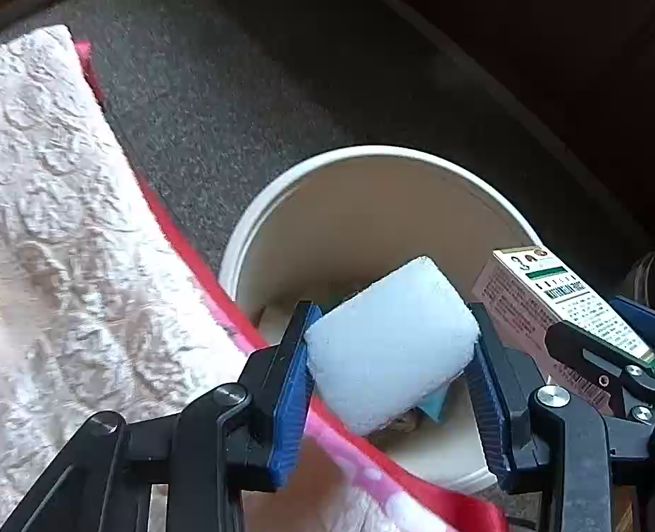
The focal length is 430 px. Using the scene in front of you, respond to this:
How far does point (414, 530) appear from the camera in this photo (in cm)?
14.5

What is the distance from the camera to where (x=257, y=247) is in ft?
1.009

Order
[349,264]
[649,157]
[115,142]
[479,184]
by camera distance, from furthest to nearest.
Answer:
[649,157] > [349,264] > [479,184] > [115,142]

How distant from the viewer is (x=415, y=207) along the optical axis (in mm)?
388

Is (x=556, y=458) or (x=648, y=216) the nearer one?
(x=556, y=458)

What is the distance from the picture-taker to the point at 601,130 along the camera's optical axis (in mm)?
885

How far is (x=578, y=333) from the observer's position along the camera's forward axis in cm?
15.9

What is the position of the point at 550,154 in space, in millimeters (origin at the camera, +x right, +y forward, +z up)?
(587, 1020, 290)

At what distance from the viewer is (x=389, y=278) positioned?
0.108 m

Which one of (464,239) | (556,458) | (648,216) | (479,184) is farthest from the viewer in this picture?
(648,216)

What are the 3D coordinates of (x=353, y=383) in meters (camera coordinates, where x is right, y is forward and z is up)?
(0.005, 0.097, -0.027)

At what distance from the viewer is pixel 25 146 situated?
7.28 inches

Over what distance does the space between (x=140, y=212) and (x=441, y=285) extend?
5.57 inches

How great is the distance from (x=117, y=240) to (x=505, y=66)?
1101 millimetres

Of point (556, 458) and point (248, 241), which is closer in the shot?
point (556, 458)

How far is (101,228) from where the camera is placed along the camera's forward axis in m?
0.175

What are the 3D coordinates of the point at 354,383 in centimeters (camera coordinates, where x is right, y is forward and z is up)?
(0.6, 9.7, -2.7)

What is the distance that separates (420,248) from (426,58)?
0.864 meters

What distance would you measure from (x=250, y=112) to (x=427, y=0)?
607 millimetres

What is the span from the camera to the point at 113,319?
0.162 m

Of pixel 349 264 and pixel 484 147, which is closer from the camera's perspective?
pixel 349 264

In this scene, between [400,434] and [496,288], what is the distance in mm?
324

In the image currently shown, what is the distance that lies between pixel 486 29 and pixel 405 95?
290mm
